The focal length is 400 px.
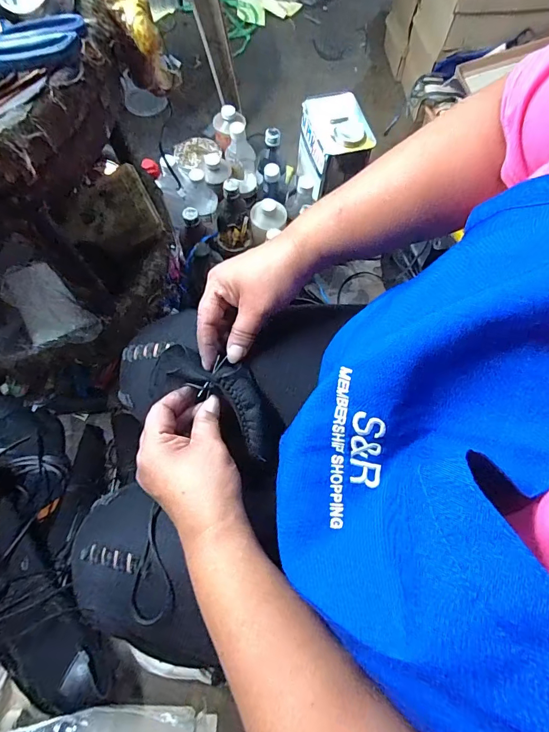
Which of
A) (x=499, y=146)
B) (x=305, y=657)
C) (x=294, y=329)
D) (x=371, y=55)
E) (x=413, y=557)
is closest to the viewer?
(x=413, y=557)

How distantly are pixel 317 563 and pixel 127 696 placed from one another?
62.7cm

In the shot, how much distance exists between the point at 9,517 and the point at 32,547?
0.185 feet

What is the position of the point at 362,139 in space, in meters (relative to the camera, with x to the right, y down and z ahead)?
(0.168, -0.435, 0.725)

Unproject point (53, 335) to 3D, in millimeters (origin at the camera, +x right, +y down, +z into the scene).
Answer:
(-261, -38, 477)

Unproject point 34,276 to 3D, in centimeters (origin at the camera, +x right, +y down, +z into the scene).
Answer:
(-27.9, -10.6, 46.5)

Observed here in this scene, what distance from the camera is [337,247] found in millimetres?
324

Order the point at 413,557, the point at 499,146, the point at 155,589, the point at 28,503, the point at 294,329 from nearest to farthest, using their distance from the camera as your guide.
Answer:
the point at 413,557 < the point at 499,146 < the point at 155,589 < the point at 294,329 < the point at 28,503

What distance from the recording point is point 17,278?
1.501ft

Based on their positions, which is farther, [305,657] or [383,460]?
[305,657]

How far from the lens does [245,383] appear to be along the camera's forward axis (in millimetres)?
359

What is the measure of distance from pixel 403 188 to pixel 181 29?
1.34 meters

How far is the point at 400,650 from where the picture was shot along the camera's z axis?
18.0 centimetres

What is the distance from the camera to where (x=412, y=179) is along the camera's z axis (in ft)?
0.95

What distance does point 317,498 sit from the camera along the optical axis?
217mm

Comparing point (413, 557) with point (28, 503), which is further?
point (28, 503)

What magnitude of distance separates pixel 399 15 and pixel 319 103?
20.78 inches

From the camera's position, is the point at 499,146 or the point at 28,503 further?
the point at 28,503

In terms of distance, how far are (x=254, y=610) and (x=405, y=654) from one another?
102 millimetres

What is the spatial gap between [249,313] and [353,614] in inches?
8.73

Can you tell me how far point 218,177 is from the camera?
808 millimetres

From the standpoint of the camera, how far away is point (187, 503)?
28.7cm

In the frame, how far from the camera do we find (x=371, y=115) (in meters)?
1.07
